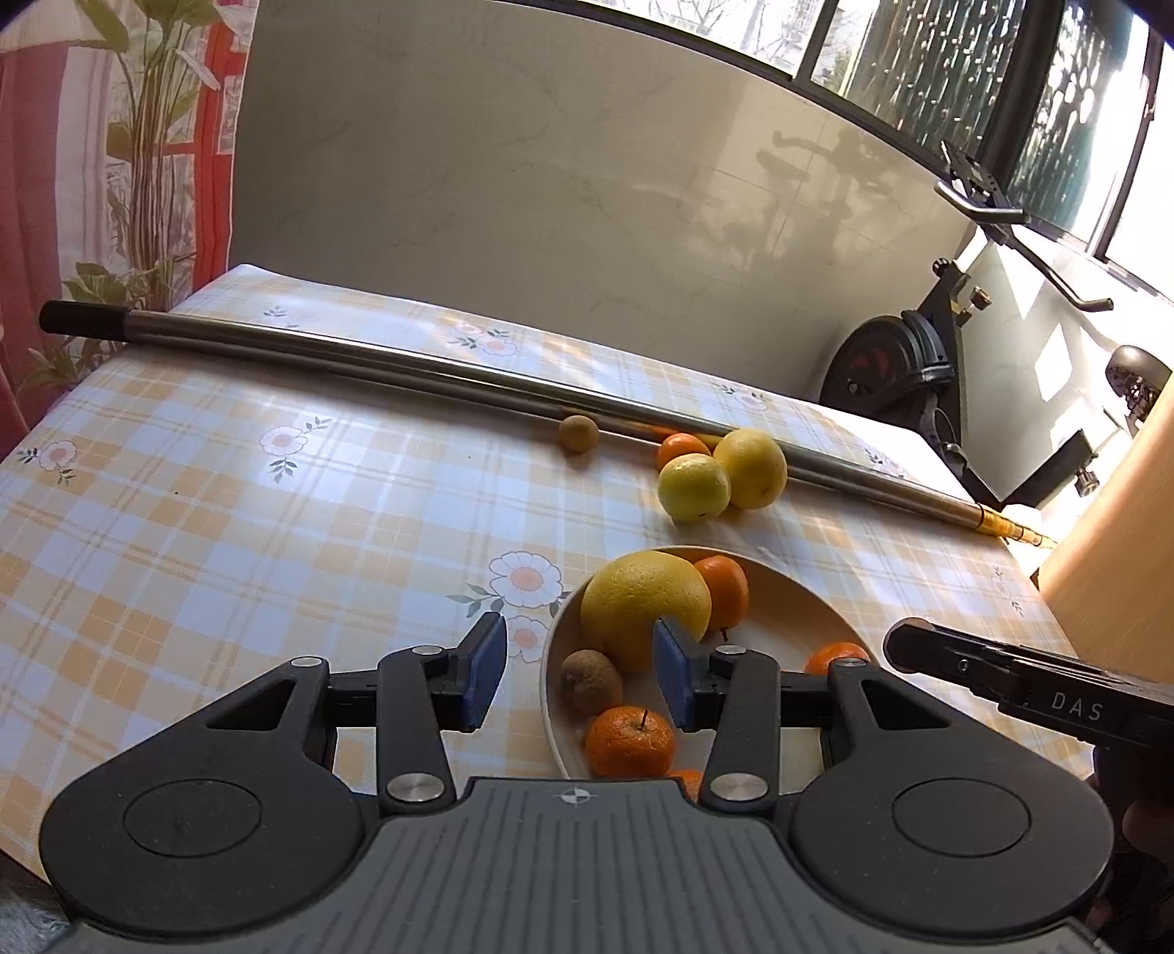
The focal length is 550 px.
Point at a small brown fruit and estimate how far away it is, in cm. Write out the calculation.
Location: (588, 680)
Edge pixels: (563, 693), (616, 669)
Size in pixels = √((616 − 563)² + (693 − 669)²) = 58 px
Real size ≈ 2.4 cm
Depth = focal length × real size ÷ size in pixels = 550 × 2.4 ÷ 58 = 22.8 cm
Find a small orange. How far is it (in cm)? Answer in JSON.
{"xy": [629, 740], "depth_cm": 19.9}
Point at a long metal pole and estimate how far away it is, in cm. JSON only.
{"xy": [483, 385], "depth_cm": 39.0}
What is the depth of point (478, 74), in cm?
106.6
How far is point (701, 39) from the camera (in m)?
1.084
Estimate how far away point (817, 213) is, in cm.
130.2
